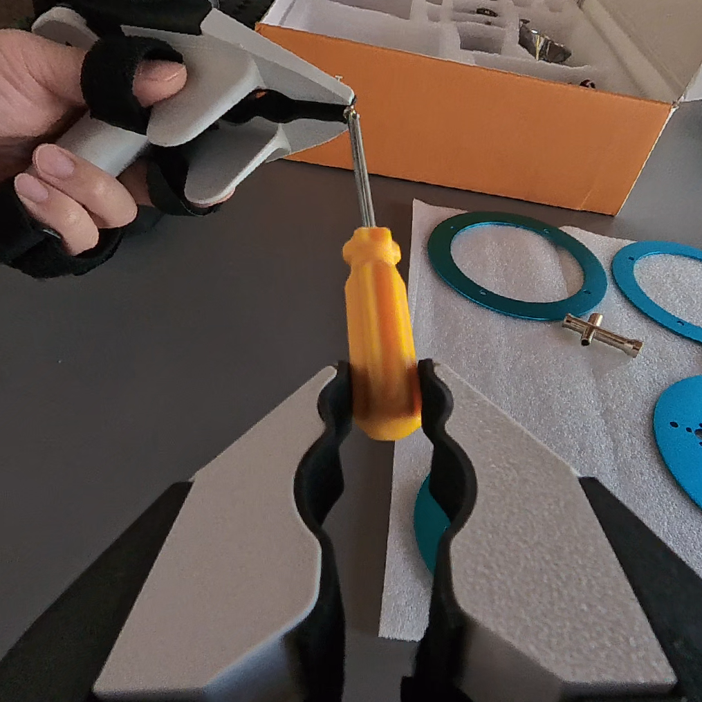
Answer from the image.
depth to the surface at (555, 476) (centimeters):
9
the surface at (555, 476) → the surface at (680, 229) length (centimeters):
44
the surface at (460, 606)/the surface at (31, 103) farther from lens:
surface at (31, 103)
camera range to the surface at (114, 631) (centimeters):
7
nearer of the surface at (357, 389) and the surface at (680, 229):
surface at (357, 389)
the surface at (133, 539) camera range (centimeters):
8
